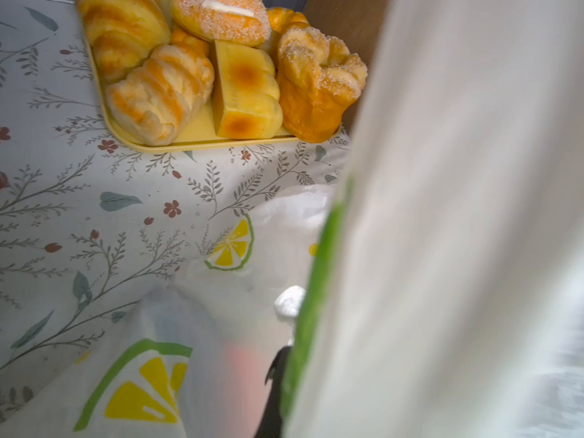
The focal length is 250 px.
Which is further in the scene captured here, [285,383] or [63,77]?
[63,77]

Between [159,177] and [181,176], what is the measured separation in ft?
0.07

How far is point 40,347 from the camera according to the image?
7.05 inches

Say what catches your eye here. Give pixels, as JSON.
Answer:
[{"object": "film", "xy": [474, 227]}]

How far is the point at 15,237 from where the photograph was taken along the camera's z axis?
0.626 ft

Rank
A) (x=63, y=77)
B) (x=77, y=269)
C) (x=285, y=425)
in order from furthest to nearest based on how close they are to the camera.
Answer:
(x=63, y=77) > (x=77, y=269) > (x=285, y=425)

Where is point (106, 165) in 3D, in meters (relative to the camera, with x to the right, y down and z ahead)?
(-0.176, -0.047, 0.234)

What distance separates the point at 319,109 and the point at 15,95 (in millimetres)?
290

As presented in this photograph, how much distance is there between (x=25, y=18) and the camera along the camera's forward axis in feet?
0.79

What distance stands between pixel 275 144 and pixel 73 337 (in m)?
0.27

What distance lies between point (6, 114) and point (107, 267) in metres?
0.15

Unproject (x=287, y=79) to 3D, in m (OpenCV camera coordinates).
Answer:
(-0.005, -0.156, 0.293)

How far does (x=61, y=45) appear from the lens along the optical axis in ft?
0.81

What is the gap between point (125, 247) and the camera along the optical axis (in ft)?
0.72

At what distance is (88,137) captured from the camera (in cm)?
23.4

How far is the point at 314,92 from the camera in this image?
28.4cm

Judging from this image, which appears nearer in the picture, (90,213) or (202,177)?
(90,213)

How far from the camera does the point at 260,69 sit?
0.29 meters
